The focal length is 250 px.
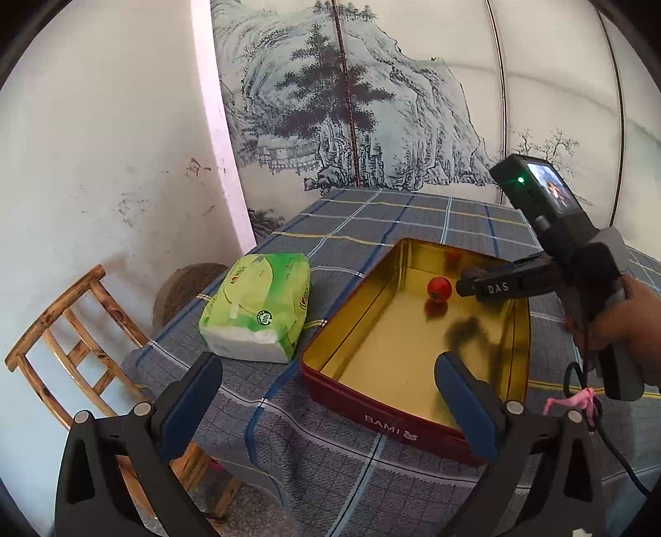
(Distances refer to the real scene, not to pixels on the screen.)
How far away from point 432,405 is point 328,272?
0.778ft

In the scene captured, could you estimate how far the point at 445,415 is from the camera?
17.8cm

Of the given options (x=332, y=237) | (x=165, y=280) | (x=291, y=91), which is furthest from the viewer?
(x=165, y=280)

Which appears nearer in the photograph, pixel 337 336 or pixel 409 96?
pixel 337 336

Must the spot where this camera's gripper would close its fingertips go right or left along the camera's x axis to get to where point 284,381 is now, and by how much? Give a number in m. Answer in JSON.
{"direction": "left", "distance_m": 0.040}

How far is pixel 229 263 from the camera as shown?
1092 mm

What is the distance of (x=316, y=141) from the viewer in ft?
2.536

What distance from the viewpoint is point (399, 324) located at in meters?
0.277

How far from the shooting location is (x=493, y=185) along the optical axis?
0.661m

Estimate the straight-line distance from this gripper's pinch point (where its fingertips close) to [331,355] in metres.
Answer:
0.121

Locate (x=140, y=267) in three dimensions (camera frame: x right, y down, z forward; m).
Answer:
(-0.641, -0.044, 0.693)

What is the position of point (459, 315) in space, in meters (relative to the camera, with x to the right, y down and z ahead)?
(0.155, 0.041, 0.273)

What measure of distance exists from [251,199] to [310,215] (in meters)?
0.526

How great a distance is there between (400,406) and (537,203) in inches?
7.60

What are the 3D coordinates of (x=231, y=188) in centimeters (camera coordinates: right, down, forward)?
(-41.9, -39.7, 99.2)

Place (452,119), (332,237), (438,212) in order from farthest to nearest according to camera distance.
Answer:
(452,119), (438,212), (332,237)

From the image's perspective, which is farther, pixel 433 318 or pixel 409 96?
pixel 409 96

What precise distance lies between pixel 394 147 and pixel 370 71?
26.9 centimetres

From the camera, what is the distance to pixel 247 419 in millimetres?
181

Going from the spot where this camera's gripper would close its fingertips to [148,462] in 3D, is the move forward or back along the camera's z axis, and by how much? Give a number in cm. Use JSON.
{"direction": "back", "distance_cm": 9.1}

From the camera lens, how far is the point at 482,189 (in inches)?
26.98

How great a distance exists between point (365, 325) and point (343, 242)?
0.209 metres

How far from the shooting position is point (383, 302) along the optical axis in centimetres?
31.0

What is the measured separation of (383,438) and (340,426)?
0.038 metres

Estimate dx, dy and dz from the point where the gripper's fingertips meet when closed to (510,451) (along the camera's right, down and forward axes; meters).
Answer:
(0.049, 0.011, -0.088)

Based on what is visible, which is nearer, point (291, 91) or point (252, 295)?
point (252, 295)

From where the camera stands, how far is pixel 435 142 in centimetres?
65.7
